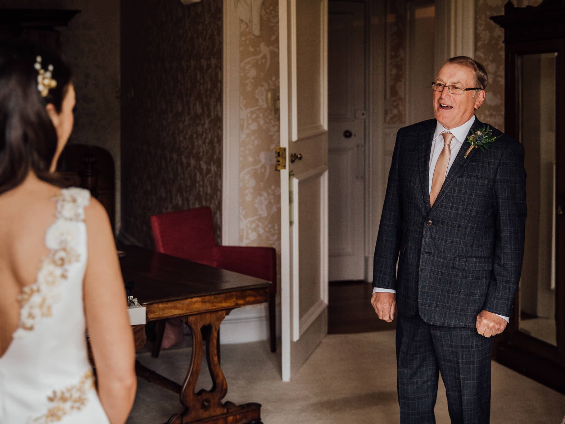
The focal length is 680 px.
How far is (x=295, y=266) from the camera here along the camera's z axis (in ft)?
12.2

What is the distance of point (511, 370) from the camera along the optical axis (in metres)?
3.94

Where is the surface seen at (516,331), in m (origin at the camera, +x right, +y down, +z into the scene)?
(1.33, 0.68, 3.90)

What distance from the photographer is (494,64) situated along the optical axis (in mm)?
4203

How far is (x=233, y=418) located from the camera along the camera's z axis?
319 centimetres

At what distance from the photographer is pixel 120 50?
25.0ft

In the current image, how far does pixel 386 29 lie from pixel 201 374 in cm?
361

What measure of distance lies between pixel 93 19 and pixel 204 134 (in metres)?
3.33

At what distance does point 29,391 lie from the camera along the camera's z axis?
122 centimetres

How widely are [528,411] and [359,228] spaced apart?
10.2 ft

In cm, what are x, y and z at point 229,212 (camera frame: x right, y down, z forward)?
(-35, 0, 452)

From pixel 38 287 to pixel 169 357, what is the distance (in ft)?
10.4

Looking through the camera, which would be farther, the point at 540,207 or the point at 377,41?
the point at 377,41

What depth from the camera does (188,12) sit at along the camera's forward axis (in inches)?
204

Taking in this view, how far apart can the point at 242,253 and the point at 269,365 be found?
28.0 inches

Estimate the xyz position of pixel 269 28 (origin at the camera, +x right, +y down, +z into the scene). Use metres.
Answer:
(-0.08, -1.21, 4.51)

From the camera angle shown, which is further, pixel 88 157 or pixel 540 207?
pixel 88 157

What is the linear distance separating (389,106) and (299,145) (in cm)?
261

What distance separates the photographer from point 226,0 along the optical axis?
4338 mm

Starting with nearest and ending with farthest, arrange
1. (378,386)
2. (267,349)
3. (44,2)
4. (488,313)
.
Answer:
(488,313) < (378,386) < (267,349) < (44,2)

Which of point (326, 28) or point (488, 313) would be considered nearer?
point (488, 313)

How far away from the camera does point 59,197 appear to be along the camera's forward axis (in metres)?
1.19

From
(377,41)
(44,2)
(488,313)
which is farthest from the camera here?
(44,2)
